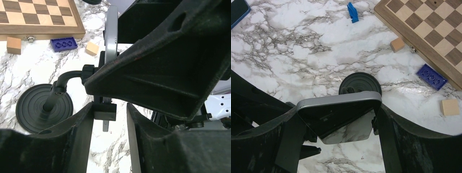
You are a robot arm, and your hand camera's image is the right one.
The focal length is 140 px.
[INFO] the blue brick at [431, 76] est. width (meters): 0.034
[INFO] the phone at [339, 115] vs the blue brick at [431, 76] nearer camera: phone
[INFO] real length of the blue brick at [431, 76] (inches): 2.5
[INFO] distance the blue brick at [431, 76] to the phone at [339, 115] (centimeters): 29.7
